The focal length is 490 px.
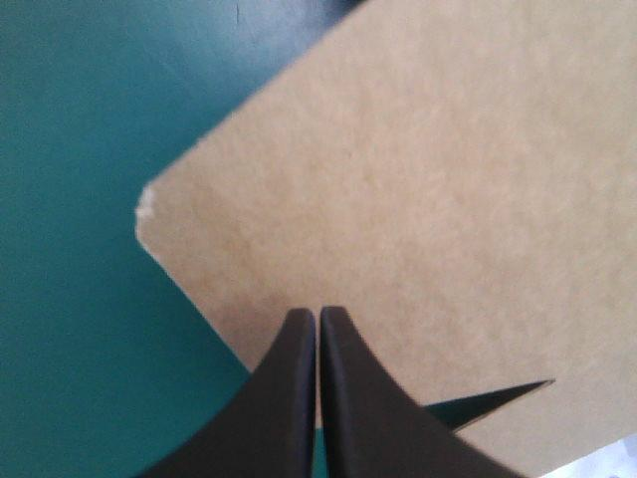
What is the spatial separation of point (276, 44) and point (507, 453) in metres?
0.215

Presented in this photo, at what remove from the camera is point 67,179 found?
0.200 metres

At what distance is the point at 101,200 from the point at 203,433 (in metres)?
0.157

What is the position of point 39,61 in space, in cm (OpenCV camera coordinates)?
(-10.4, -5.8, 18.7)

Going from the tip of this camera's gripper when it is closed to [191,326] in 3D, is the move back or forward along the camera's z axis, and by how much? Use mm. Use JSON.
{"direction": "forward", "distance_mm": 102}

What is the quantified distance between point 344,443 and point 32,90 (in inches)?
7.23

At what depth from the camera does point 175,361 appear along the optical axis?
0.226 meters

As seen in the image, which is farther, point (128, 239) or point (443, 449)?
point (128, 239)

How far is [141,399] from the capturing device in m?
0.230

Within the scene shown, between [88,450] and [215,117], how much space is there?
0.558 feet

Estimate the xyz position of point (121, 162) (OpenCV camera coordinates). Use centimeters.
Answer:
(-7.8, -2.1, 20.0)

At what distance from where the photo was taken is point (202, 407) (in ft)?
0.767

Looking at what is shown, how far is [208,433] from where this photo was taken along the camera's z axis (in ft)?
0.225

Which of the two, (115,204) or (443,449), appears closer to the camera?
(443,449)

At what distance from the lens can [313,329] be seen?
10.6cm

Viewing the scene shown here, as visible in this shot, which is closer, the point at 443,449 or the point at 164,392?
the point at 443,449

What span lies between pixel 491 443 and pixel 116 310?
18.4cm

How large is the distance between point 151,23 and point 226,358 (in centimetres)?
14.6

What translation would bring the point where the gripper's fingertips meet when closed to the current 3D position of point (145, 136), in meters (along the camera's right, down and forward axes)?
(-0.069, -0.062, 0.078)

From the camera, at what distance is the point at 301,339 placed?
99 mm

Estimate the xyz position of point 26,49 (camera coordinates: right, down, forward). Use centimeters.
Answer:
(-10.8, -6.2, 18.6)

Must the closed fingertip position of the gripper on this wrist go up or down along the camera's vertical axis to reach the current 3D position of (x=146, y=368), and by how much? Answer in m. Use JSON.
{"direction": "down", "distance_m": 0.039}

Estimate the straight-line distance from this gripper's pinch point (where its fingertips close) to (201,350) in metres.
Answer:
0.122

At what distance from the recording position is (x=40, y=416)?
9.01 inches

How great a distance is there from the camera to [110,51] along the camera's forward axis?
0.188 metres
